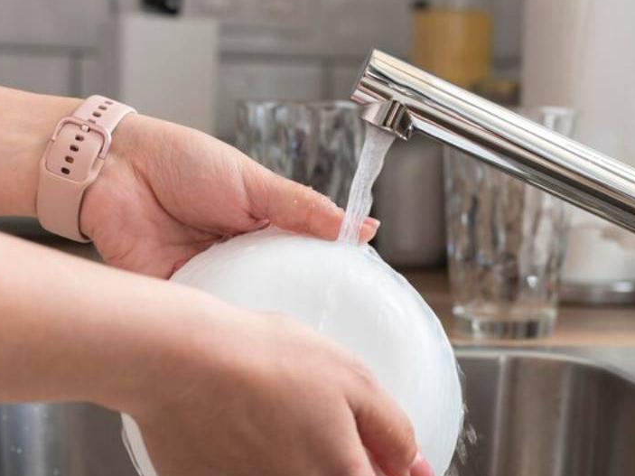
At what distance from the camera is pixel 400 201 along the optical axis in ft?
4.59

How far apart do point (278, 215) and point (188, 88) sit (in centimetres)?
100

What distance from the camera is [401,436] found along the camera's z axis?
49cm

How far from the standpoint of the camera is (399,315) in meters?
0.56

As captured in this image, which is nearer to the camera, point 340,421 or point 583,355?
point 340,421

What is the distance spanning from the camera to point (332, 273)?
574mm

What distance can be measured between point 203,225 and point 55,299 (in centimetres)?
33

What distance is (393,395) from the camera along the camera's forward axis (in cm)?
54

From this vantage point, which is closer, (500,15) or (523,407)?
(523,407)

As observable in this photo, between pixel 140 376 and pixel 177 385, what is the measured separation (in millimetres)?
14

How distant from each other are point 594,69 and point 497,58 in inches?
33.8

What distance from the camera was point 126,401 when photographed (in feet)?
1.45

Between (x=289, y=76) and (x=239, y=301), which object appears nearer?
(x=239, y=301)

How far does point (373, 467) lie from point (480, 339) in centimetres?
46

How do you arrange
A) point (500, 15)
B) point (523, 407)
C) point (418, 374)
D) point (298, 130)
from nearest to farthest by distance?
1. point (418, 374)
2. point (523, 407)
3. point (298, 130)
4. point (500, 15)

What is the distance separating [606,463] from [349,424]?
0.39 meters

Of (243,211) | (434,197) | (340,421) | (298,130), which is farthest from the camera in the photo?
(434,197)

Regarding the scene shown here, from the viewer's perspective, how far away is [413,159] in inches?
54.5

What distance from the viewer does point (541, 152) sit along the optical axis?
2.06 feet

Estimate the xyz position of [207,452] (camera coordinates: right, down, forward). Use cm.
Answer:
(-4, 8, 47)

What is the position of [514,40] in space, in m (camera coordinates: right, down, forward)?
(0.28, -0.28, 1.75)

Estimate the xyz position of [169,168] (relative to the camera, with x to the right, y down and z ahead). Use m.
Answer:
(-0.09, -0.04, 0.73)

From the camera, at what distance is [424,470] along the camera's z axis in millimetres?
504
